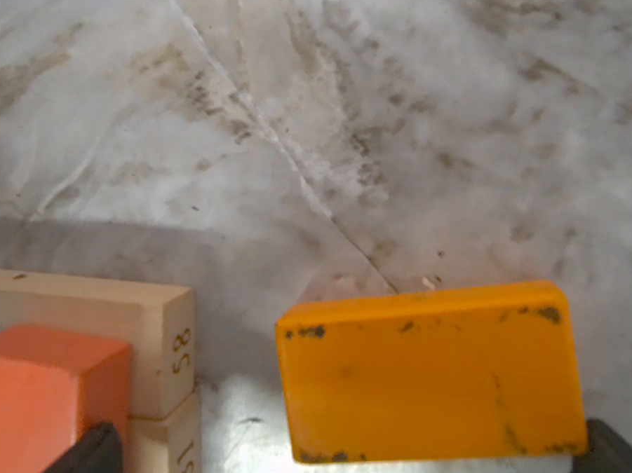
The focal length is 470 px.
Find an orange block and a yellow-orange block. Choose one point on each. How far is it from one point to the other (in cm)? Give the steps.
Orange block: at (44, 381), depth ≈ 9.1 cm
Yellow-orange block: at (427, 375), depth ≈ 8.9 cm
Difference across the image ≈ 7.4 cm
Depth difference = 9.1 - 8.9 = 0.2 cm
Distance = sqrt(difference across the image^2 + depth difference^2) = sqrt(7.4^2 + 0.2^2) = 7.4 cm
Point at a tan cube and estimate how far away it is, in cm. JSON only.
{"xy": [160, 448], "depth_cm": 10.4}
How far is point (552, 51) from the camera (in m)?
0.099
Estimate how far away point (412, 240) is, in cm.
10.6
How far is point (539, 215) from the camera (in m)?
0.100
